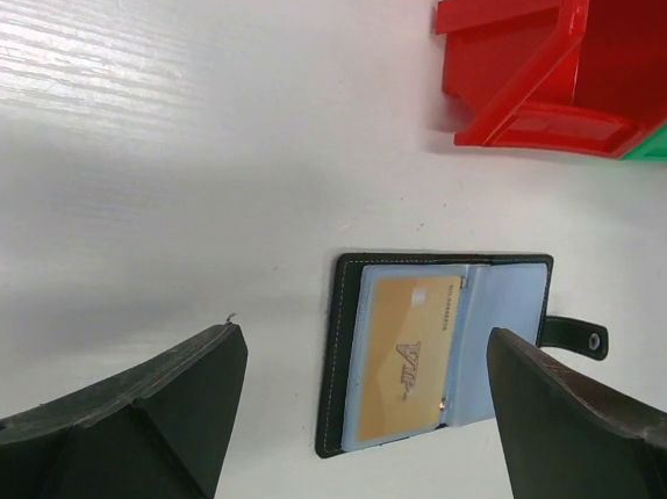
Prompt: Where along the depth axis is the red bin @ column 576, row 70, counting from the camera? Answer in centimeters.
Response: 26.5 centimeters

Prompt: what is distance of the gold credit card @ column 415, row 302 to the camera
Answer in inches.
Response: 10.0 inches

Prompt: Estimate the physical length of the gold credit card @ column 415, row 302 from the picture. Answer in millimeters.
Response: 85 millimeters

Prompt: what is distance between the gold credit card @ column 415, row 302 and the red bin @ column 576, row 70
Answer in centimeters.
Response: 15.0 centimeters

